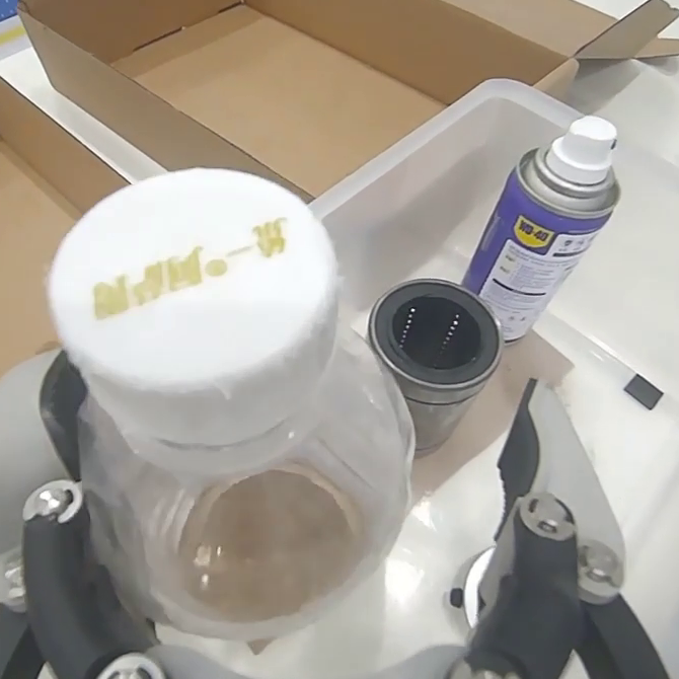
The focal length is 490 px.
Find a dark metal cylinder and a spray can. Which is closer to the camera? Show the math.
Dark metal cylinder: pixel (432, 333), depth ≈ 20.3 cm
Spray can: pixel (562, 192), depth ≈ 18.2 cm
Compare the depths: 18.2 < 20.3
Closer: spray can
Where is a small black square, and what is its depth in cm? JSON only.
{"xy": [638, 385], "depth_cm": 25.5}
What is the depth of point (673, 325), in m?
0.24
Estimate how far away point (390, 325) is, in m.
0.19
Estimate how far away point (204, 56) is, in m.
0.40
